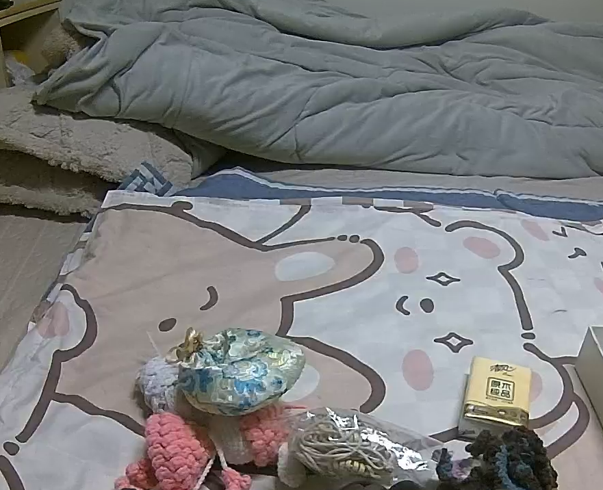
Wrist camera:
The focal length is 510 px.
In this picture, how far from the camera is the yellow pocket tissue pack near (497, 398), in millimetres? I'd estimate 364 millimetres.
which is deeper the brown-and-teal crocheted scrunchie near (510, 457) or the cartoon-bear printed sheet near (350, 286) Farther: the cartoon-bear printed sheet
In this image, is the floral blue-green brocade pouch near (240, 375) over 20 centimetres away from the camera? Yes.
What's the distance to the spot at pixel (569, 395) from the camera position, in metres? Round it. Maybe 0.40 metres.
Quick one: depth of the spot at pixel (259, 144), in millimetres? Roughly 797 millimetres from the viewpoint.
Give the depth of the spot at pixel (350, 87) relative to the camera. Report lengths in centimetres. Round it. The depth is 84 centimetres.
